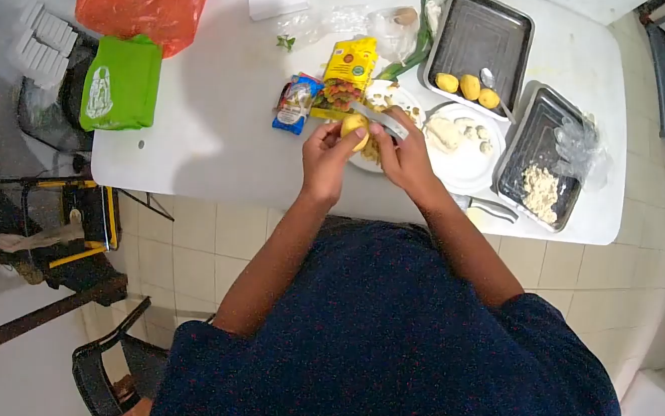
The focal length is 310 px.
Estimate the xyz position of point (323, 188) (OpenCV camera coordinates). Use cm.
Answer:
(-1.3, -2.9, 44.6)

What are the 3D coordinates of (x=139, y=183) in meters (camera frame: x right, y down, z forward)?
(-0.614, -0.077, 0.837)

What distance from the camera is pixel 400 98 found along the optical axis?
0.713m

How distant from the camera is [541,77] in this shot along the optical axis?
0.646m

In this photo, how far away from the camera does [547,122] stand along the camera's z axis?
2.179ft

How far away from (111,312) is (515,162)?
238.6 cm

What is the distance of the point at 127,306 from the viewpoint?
1648 mm

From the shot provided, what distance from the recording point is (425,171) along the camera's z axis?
447mm

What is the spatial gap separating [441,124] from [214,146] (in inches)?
23.20

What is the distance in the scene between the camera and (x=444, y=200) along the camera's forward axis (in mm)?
446

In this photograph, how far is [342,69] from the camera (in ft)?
2.262

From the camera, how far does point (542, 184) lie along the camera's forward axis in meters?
0.663

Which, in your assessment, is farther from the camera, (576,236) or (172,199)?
(172,199)

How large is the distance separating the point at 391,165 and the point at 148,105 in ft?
2.412

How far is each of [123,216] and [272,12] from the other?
5.079 ft

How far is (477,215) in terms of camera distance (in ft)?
2.286

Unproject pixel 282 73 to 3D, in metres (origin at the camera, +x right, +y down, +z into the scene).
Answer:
(-0.136, -0.354, 0.752)

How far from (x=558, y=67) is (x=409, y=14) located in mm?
453

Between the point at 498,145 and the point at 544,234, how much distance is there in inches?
10.32

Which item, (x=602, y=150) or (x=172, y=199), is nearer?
(x=602, y=150)
